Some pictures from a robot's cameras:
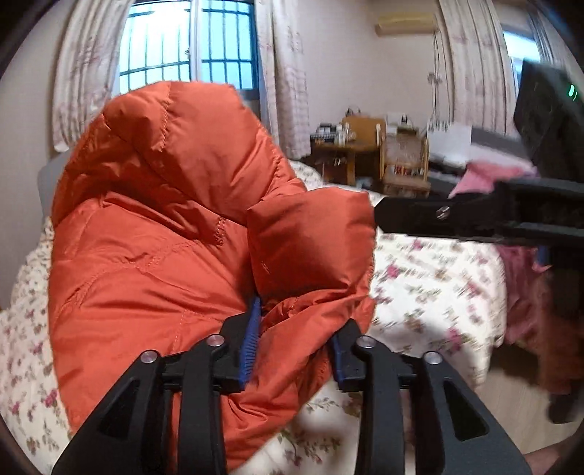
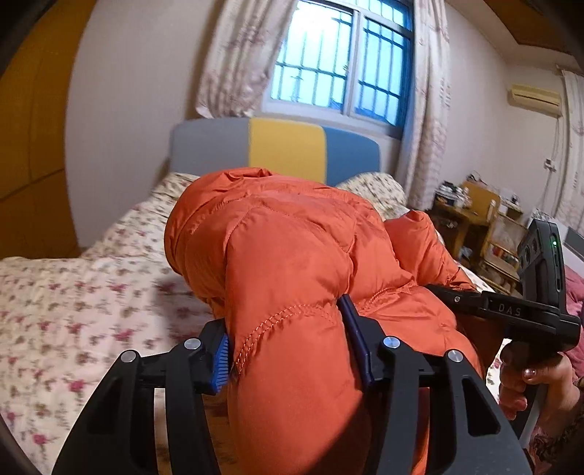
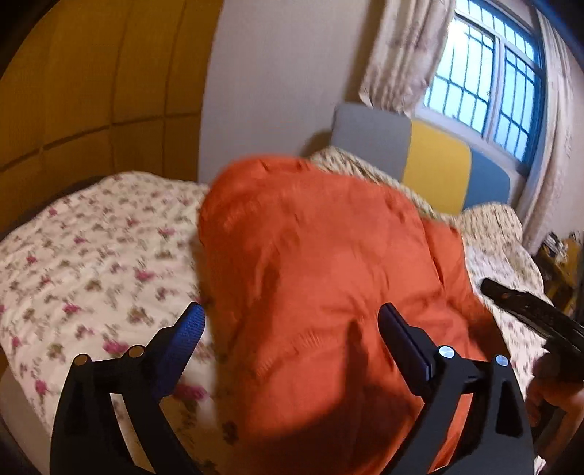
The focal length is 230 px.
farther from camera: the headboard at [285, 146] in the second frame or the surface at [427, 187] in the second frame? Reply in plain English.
The surface at [427, 187] in the second frame is further away.
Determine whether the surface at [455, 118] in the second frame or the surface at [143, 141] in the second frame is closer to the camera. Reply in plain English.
Pretty sure it's the surface at [143, 141] in the second frame.
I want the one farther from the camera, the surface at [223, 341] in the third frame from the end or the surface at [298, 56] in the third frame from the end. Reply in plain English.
The more distant is the surface at [298, 56] in the third frame from the end.
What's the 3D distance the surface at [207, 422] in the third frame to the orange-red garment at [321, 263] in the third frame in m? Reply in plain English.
Estimated: 0.16 m.
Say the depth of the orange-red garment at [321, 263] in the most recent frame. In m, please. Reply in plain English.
It's about 0.15 m away.
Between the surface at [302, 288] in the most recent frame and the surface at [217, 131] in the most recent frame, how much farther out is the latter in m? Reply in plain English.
About 1.26 m further away.
